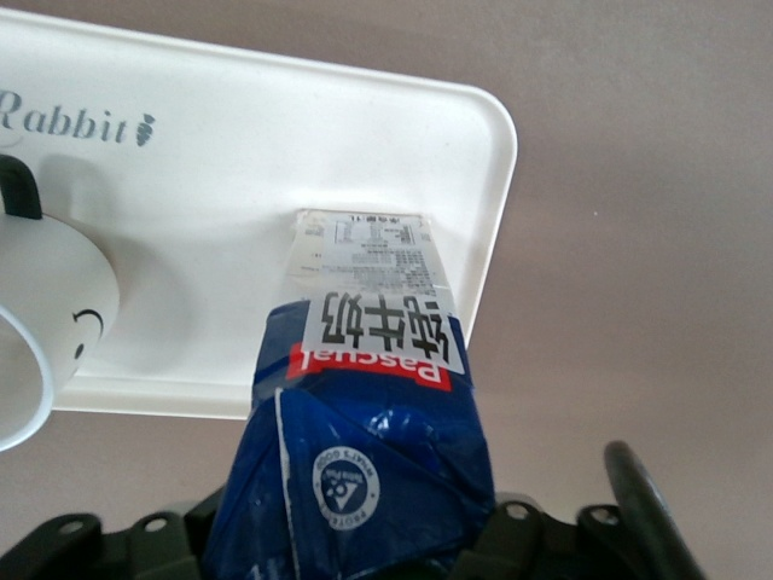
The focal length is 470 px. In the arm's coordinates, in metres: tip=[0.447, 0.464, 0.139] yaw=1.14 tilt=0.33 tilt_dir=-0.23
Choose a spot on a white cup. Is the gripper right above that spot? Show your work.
White cup: at (57, 278)
Going straight down, the gripper lands at: (353, 292)
Gap right in the image ≈ -0.136 m
Gap up in the image ≈ 0.040 m
Image right, in the arm's axes = (cos(yaw), sin(yaw)) = (cos(1.14), sin(1.14)) = (0.418, 0.909)
Image up, in the arm's axes = (-sin(yaw), cos(yaw)) = (-0.909, 0.418)
Move = gap right × image right + gap up × image up = -0.136 × (0.418, 0.909) + 0.040 × (-0.909, 0.418) = (-0.093, -0.107) m
New position = tip + move = (0.447, 0.464) + (-0.093, -0.107) = (0.354, 0.357) m
Distance to move = √((-0.093)² + (-0.107)²) = 0.142 m
Lined up (within 0.02 m)? 0.142 ≥ 0.02, so no
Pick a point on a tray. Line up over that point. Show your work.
Tray: at (181, 151)
Going straight down, the gripper lands at: (353, 292)
Gap right in the image ≈ -0.086 m
Gap up in the image ≈ 0.088 m
Image right, in the arm's axes = (cos(yaw), sin(yaw)) = (cos(1.14), sin(1.14)) = (0.418, 0.909)
Image up, in the arm's axes = (-sin(yaw), cos(yaw)) = (-0.909, 0.418)
Move = gap right × image right + gap up × image up = -0.086 × (0.418, 0.909) + 0.088 × (-0.909, 0.418) = (-0.116, -0.041) m
New position = tip + move = (0.447, 0.464) + (-0.116, -0.041) = (0.331, 0.423) m
Distance to move = √((-0.116)² + (-0.041)²) = 0.123 m
Lined up before moving (within 0.02 m)? 0.123 ≥ 0.02, so no
